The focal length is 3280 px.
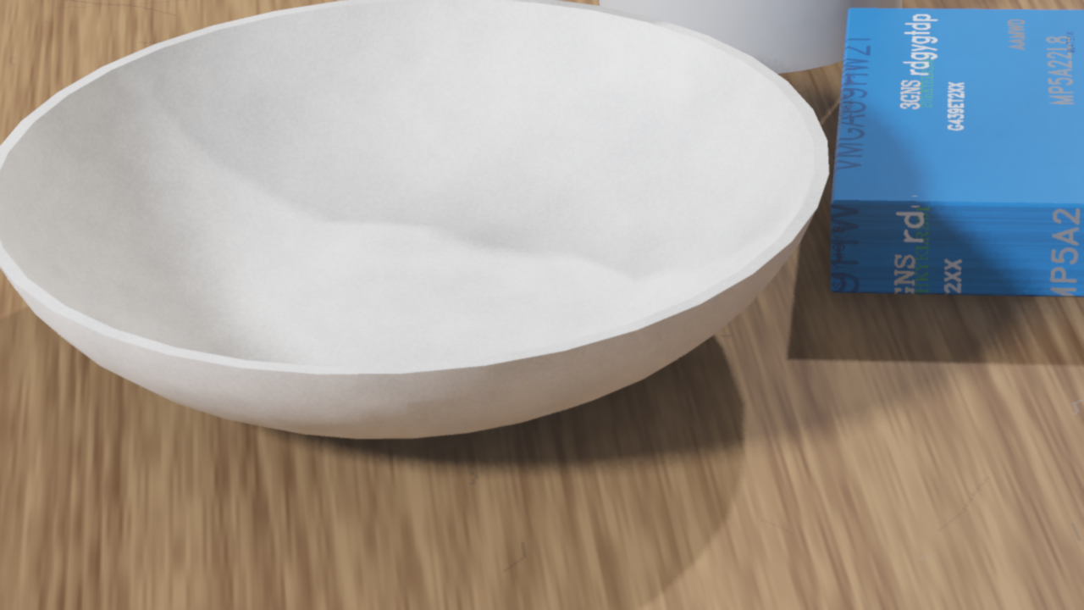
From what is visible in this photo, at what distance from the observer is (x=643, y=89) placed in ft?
2.536

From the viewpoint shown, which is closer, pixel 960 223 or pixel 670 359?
pixel 670 359

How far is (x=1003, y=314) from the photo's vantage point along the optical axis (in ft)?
2.386

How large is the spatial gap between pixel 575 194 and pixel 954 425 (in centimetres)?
12.5

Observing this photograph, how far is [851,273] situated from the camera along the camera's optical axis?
73.6 centimetres

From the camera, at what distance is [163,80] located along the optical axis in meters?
0.772

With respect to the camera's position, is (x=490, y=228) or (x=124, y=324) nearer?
(x=124, y=324)

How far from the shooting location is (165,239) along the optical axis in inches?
29.59

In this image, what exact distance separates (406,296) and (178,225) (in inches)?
2.33

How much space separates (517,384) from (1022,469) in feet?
0.355

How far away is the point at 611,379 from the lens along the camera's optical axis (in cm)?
65.6

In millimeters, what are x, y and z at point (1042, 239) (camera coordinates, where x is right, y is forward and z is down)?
(111, 726, -15)

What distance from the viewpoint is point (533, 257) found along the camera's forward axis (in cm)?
75.2

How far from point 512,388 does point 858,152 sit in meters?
0.141

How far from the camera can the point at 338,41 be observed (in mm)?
791

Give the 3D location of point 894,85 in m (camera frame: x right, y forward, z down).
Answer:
(0.084, 0.779, -0.052)

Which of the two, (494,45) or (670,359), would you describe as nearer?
(670,359)
